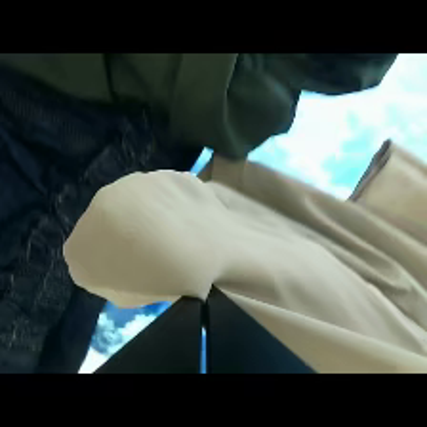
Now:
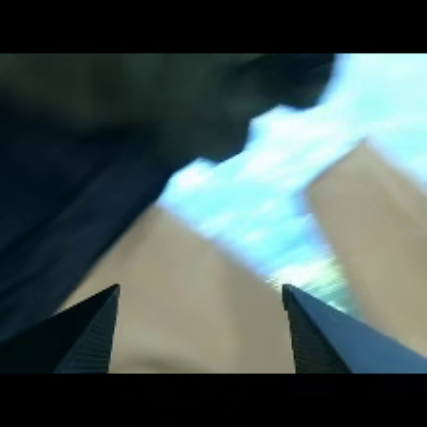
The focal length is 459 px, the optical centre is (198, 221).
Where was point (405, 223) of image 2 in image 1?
out of view
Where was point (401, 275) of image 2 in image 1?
out of view
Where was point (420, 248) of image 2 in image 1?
out of view
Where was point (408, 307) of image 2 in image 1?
out of view
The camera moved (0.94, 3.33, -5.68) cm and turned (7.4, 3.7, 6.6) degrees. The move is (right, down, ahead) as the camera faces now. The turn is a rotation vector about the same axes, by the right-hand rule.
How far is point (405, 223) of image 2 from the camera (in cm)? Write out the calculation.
In image 1: out of view, so can't triangulate
Depth ~ 40.6 cm
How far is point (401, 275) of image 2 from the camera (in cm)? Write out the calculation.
In image 1: out of view, so can't triangulate
Depth ~ 39.9 cm
